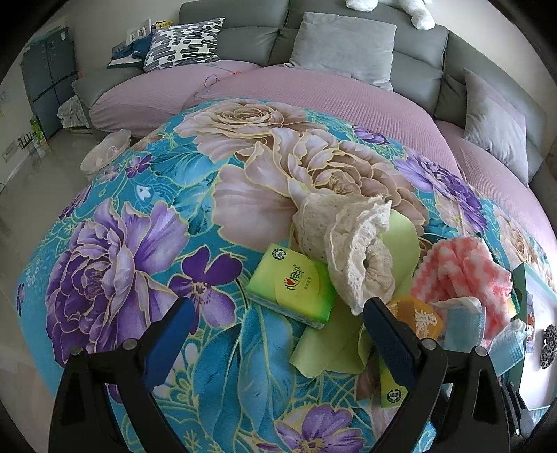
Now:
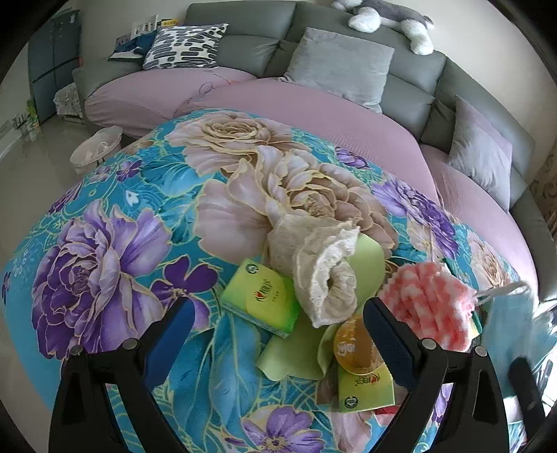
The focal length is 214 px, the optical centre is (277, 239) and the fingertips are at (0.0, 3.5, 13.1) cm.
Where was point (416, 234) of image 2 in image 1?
[445, 209]
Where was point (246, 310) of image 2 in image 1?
[276, 300]
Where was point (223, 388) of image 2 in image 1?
[253, 389]
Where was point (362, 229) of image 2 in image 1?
[392, 205]
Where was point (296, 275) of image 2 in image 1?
[330, 256]
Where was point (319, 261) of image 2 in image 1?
[354, 239]
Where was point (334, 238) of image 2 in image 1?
[368, 213]
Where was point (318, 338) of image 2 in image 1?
[357, 327]
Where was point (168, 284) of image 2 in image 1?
[187, 278]
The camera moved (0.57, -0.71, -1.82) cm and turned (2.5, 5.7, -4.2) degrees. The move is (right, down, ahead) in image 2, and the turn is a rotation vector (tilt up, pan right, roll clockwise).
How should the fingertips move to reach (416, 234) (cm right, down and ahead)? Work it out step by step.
Match in image 1: (445, 209)
Lens distortion: too large to triangulate
Depth by eye ≈ 28.1 cm
Right of the camera ≈ 21.5 cm
Down from the camera ≈ -0.9 cm
From the fingertips = (right, down, depth) - fingertips = (21.5, -0.9, 28.1) - (0.0, 3.5, 13.1) = (21.5, -4.4, 15.0) cm
If I closed now, would that point be between the fingertips? no
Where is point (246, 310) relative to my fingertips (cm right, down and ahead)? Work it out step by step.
Match in image 1: (276, 300)
Lens distortion: small
With the camera's turn undone = (276, 300) rotated by (-2.5, -5.7, 4.2) degrees = (250, 310)
Shift in x = 250 - 246 = 4 px, too small to triangulate
Depth by eye ≈ 15.9 cm
Right of the camera ≈ -2.4 cm
Down from the camera ≈ 5.5 cm
From the fingertips = (right, down, depth) - fingertips = (-2.4, 5.5, 15.9) - (0.0, 3.5, 13.1) = (-2.4, 2.0, 2.8) cm
If I closed now, would that point be between the fingertips? no
